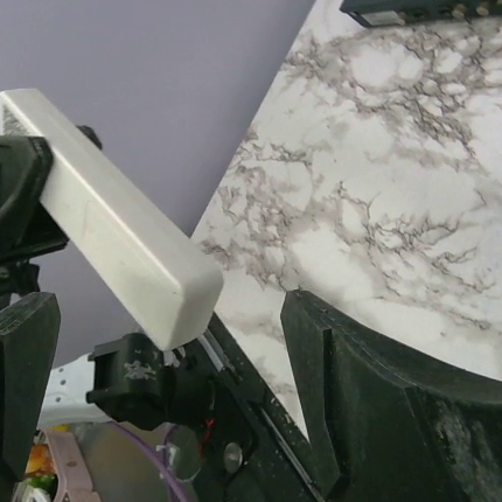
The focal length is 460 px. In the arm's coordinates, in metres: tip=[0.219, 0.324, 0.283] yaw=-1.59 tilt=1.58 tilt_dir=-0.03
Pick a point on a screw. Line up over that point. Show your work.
Screw: at (234, 453)
Going straight down, the gripper lands at: (176, 306)
Gap right in the picture ≈ -0.285 m, ignoring height (the point only appears right of the landing spot because of the viewpoint)
Gap up in the picture ≈ 0.064 m, ignoring height (the point only appears below the landing spot because of the viewpoint)
Picture right, in the arm's axes = (cos(yaw), sin(yaw)) = (cos(-1.59), sin(-1.59)) = (-0.019, -1.000)
Picture up, in the arm's axes = (-sin(yaw), cos(yaw)) = (1.000, -0.019)
Move = gap right · picture right + gap up · picture up = -0.285 · (-0.019, -1.000) + 0.064 · (1.000, -0.019) = (0.069, 0.284) m
Goal = tip + move = (0.219, 0.324) + (0.069, 0.284) = (0.288, 0.608) m
Distance to move = √(0.069² + 0.284²) = 0.292 m
Lined up to begin with (within 0.02 m)? 0.292 ≥ 0.02, so no
